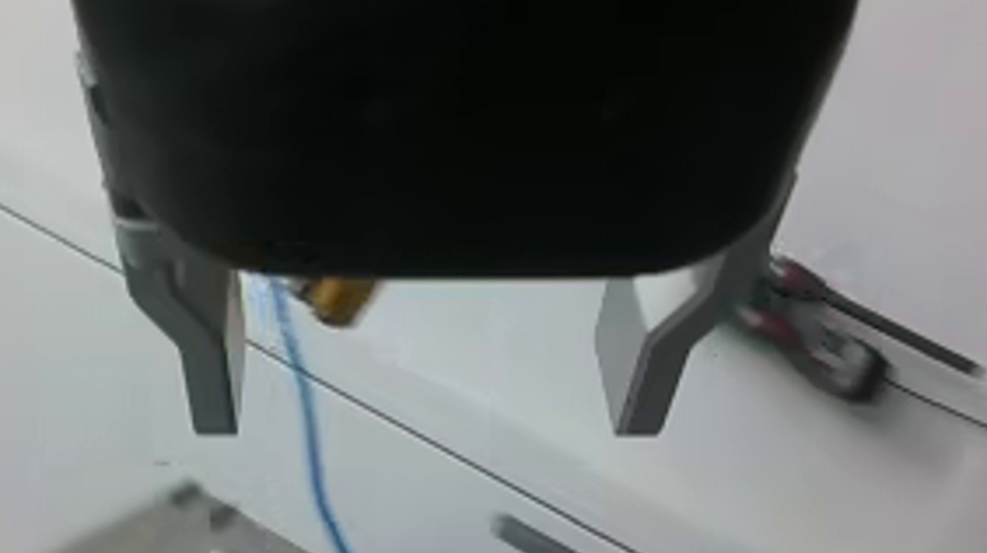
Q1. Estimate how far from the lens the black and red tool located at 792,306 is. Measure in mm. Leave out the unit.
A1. 1290

